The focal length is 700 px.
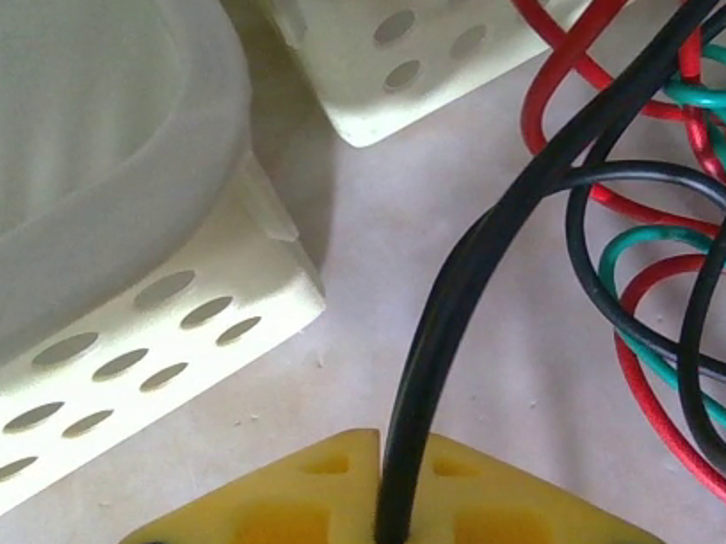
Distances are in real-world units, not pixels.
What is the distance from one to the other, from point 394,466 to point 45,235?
38mm

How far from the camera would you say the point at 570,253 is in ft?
0.42

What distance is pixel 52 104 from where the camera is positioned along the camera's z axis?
167 millimetres

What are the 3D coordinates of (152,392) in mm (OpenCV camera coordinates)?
(-37, 21, 126)

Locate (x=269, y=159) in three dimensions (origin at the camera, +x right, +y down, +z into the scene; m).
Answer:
(-0.021, -0.025, 0.156)

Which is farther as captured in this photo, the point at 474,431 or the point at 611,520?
the point at 474,431

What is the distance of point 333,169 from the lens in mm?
153

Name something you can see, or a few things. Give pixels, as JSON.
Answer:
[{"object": "black cable", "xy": [436, 320]}]

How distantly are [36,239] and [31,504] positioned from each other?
0.324 ft

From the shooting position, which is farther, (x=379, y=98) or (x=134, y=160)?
(x=379, y=98)

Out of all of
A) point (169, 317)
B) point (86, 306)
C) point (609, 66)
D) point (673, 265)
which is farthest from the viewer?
point (609, 66)

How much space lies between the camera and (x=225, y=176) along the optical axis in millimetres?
64

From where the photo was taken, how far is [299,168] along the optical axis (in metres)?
0.15

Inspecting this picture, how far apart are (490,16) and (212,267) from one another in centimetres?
7.2

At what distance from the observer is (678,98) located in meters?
0.13

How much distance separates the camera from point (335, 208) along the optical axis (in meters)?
0.15

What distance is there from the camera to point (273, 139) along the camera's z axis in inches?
6.21
